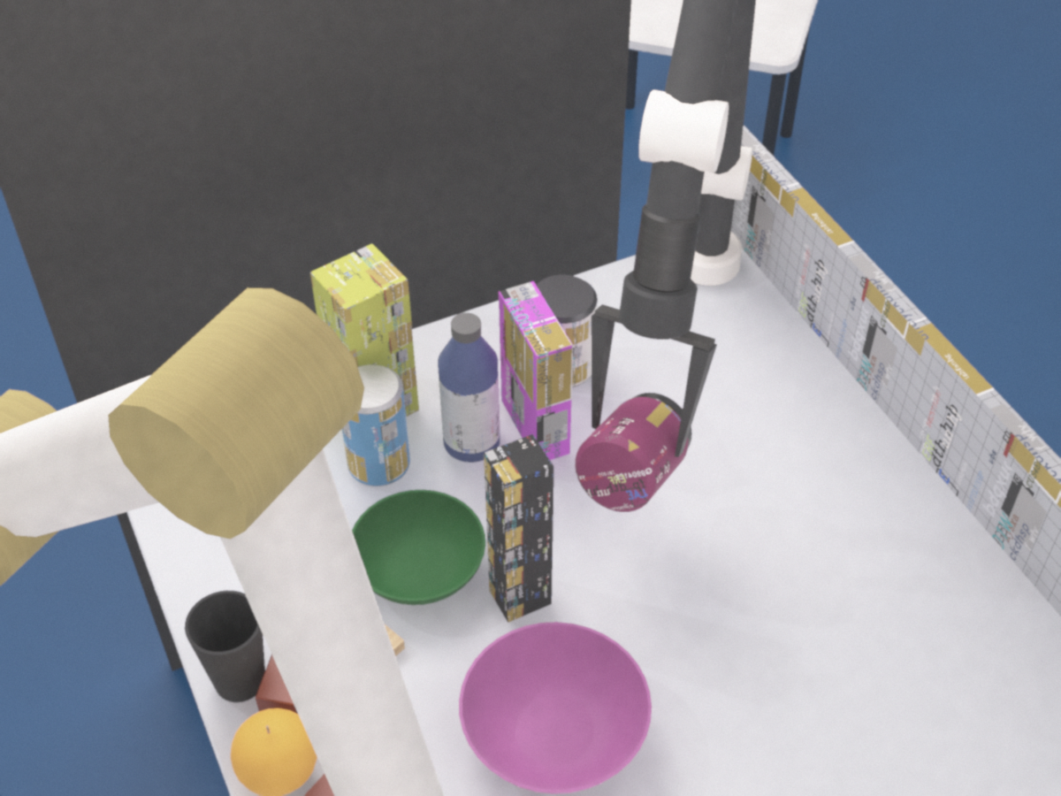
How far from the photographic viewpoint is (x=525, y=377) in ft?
4.729

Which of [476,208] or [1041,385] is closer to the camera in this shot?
[476,208]

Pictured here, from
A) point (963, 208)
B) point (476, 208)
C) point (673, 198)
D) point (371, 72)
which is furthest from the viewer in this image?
point (963, 208)

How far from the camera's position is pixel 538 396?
1.425 meters

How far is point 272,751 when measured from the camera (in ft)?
3.960

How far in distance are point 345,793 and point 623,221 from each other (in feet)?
7.892

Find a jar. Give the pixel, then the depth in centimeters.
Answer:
(631,453), 128.8 centimeters

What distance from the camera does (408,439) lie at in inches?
58.17

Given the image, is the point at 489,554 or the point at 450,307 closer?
the point at 489,554

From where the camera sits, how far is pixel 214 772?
2.251m

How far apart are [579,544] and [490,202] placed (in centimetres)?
68.2

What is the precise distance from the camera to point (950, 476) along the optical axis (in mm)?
1473

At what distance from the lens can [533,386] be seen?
1423 mm

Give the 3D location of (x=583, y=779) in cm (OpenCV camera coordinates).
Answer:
(4.6, 33.3, 124.2)

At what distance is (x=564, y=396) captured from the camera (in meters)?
1.441

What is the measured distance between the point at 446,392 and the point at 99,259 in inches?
21.95

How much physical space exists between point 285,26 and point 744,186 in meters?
0.554

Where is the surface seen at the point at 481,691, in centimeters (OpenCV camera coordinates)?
(-4.4, 26.5, 128.9)

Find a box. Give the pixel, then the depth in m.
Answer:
[536, 369], 1.396 m
